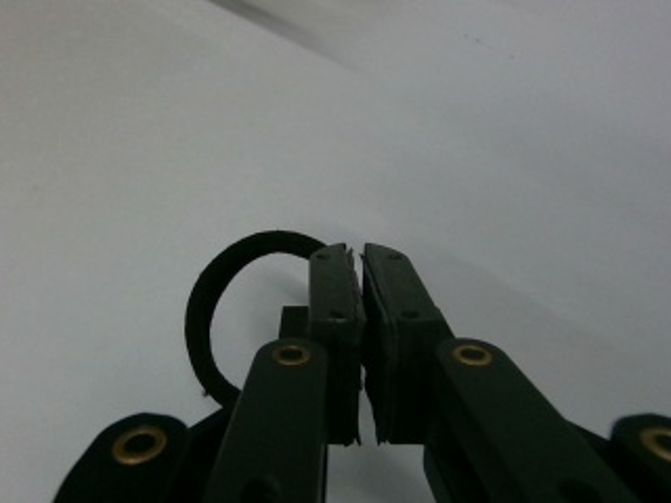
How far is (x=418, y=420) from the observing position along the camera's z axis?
8.0 centimetres

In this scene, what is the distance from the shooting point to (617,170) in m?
0.152

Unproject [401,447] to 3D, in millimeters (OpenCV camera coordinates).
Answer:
(17, 51, 119)

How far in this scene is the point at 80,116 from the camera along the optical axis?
0.178 metres

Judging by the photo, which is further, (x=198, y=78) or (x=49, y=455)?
(x=198, y=78)

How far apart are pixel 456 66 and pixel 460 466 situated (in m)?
0.152

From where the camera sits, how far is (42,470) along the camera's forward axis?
12.1 centimetres

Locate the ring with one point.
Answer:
(210, 304)

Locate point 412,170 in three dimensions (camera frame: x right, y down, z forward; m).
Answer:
(0.026, -0.028, 0.157)

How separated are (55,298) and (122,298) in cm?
2.3

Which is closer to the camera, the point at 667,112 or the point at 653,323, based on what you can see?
the point at 653,323

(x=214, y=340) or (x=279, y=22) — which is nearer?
(x=214, y=340)

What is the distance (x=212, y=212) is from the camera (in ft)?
0.507

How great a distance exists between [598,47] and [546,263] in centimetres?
9.5

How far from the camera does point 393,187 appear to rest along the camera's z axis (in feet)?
0.505

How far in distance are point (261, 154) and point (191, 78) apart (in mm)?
51

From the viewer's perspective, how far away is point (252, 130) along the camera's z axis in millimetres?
169

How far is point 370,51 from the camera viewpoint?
0.183 m
